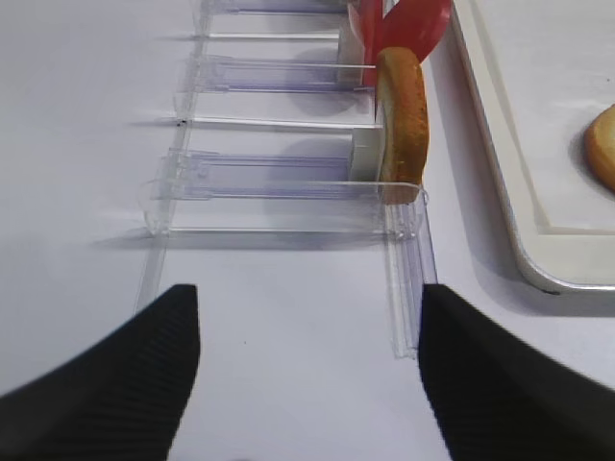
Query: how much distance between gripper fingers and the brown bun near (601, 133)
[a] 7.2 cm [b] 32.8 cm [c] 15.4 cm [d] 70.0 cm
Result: [b] 32.8 cm
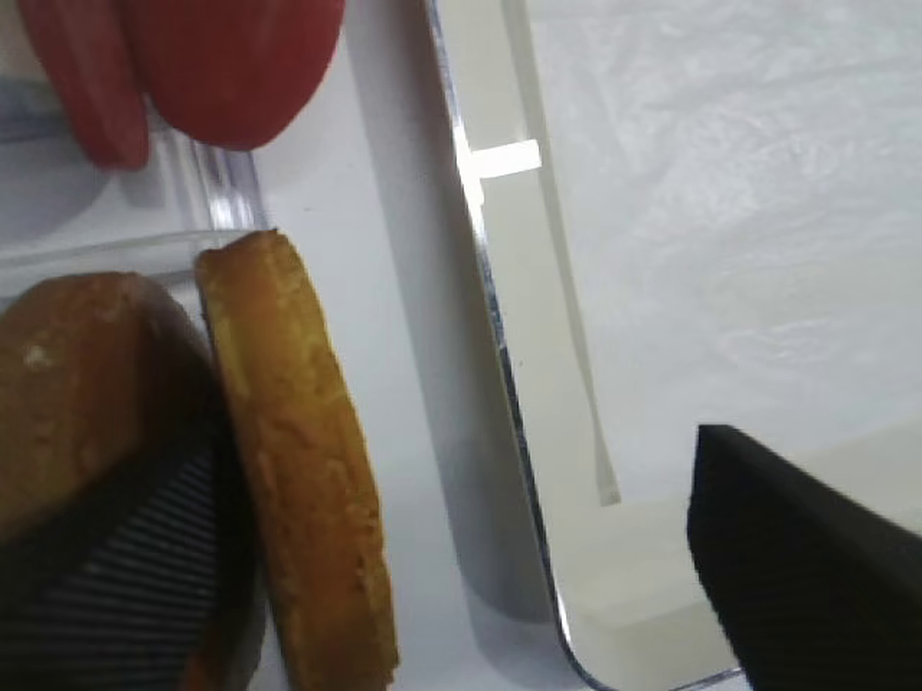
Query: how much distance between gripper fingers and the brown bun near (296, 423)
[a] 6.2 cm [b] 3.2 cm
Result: [b] 3.2 cm
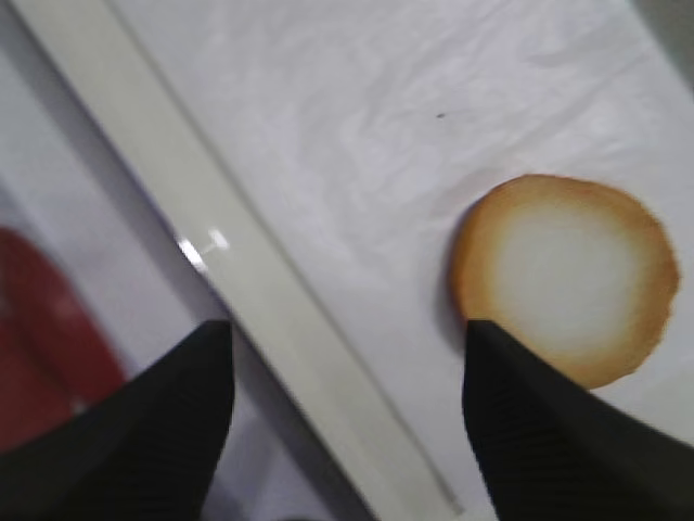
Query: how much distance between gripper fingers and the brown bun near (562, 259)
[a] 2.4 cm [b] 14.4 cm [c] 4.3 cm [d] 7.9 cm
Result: [b] 14.4 cm
